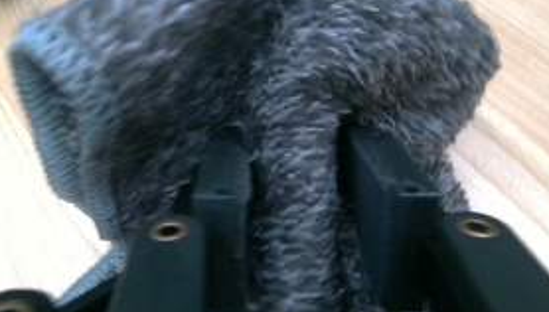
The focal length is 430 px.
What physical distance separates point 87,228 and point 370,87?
10.3 centimetres

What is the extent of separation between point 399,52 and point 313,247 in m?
0.042

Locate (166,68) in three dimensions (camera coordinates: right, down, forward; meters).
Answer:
(-0.019, -0.016, 0.076)

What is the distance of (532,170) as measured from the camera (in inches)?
5.92

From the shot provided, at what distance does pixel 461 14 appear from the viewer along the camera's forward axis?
0.298 ft

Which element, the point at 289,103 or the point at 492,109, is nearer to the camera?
the point at 289,103

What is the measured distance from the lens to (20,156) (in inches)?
5.91

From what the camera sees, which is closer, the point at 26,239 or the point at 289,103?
the point at 289,103

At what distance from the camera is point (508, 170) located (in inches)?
5.91

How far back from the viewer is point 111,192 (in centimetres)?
8.5

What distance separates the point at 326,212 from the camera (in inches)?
3.30

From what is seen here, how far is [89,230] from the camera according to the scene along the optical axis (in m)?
0.139

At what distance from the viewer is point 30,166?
14.9 centimetres

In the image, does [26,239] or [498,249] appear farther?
[26,239]

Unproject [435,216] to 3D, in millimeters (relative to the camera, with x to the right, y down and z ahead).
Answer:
(26, 10, 71)

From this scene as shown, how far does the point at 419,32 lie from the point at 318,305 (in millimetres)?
57
